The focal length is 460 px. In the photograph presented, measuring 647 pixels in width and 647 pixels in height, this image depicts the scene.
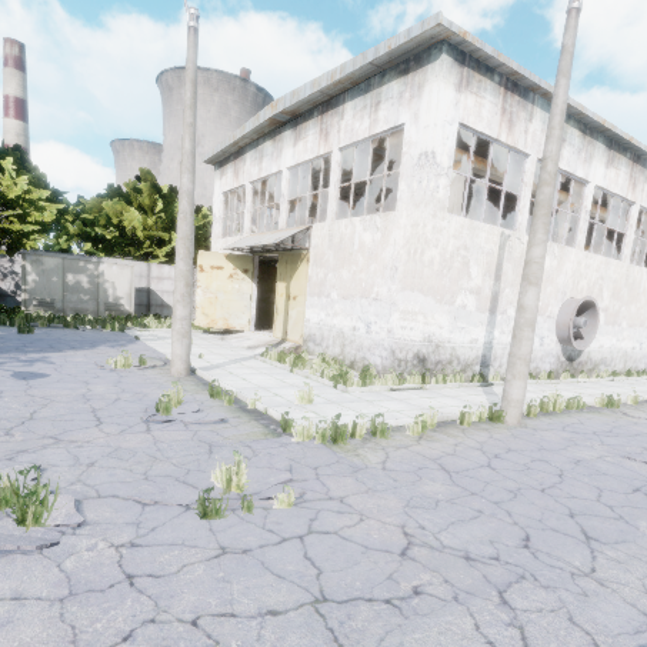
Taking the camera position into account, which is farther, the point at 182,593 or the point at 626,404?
the point at 626,404

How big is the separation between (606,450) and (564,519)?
13.5ft

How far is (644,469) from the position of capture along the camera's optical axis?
750 centimetres

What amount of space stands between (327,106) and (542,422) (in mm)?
14322

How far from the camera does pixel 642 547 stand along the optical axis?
184 inches

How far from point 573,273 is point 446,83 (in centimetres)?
950

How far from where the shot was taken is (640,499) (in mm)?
6095

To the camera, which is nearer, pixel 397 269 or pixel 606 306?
pixel 397 269

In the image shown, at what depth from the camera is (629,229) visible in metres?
20.8

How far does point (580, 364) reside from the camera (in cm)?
1973

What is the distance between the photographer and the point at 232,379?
1266 centimetres

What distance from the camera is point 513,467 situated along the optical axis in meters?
7.05

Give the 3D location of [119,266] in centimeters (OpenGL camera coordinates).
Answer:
(-1168, 311, -2753)

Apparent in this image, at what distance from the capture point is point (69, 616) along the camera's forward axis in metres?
3.12

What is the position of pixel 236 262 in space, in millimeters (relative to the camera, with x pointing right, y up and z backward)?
(-4373, 2991, -24117)

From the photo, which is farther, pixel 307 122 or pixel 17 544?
pixel 307 122

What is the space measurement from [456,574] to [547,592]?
2.64ft

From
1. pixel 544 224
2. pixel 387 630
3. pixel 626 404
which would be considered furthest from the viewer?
pixel 626 404

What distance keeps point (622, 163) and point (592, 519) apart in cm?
1932

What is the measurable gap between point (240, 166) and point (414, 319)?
16065mm

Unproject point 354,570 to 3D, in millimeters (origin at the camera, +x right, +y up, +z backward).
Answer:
(289, -2244, -3898)

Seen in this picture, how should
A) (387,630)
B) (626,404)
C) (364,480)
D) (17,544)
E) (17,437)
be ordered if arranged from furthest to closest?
(626,404) → (17,437) → (364,480) → (17,544) → (387,630)

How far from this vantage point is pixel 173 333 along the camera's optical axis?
12380mm
